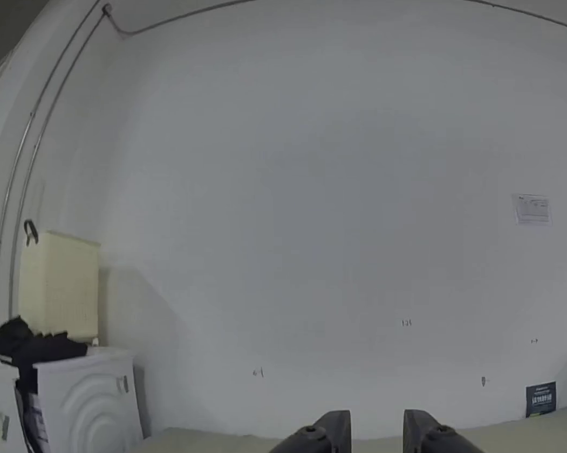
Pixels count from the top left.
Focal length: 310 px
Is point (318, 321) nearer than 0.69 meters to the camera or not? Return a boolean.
false

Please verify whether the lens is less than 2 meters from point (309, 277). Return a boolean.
true

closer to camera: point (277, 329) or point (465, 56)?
point (277, 329)

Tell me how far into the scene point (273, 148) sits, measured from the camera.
1.50 meters

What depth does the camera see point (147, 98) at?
1.87 meters

